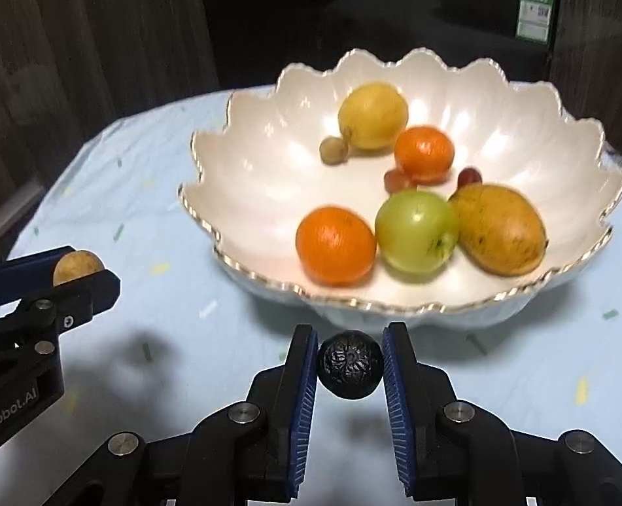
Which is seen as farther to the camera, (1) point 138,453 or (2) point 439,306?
(2) point 439,306

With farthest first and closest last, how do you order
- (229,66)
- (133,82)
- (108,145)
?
(229,66) > (133,82) > (108,145)

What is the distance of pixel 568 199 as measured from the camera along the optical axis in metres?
0.224

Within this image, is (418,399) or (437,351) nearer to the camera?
(418,399)

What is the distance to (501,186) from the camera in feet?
0.740

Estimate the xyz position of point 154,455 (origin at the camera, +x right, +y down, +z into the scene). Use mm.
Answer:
(-33, 42, 72)

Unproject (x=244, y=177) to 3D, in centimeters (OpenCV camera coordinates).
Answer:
(-4.8, -5.4, 28.4)

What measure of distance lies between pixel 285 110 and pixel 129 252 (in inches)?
6.64

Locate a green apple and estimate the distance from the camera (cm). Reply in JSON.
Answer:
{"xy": [416, 231], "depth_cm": 20.7}

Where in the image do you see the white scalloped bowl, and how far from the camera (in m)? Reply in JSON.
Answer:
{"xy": [250, 171], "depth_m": 0.291}

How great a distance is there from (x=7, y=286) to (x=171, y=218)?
0.172 metres

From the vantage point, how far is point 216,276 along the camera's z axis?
26.1 centimetres

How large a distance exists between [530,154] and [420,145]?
9.0cm

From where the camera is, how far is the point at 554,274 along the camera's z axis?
0.508 ft

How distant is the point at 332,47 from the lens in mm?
570

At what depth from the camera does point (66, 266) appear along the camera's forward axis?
159 millimetres

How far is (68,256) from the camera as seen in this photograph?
0.162 m

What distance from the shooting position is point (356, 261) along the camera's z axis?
215 millimetres

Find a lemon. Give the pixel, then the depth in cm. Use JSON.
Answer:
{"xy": [373, 116], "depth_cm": 29.2}

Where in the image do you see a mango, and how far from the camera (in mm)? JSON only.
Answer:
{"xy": [498, 228], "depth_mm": 206}

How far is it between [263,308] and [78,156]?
0.999ft
